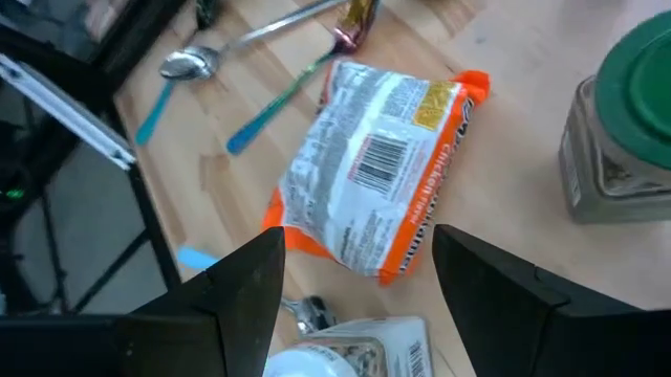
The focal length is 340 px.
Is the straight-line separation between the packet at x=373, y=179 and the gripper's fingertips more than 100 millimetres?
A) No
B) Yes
A

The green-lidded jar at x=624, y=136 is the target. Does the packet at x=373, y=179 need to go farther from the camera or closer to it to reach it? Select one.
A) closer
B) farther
A

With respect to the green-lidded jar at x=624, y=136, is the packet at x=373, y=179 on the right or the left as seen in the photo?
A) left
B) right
A

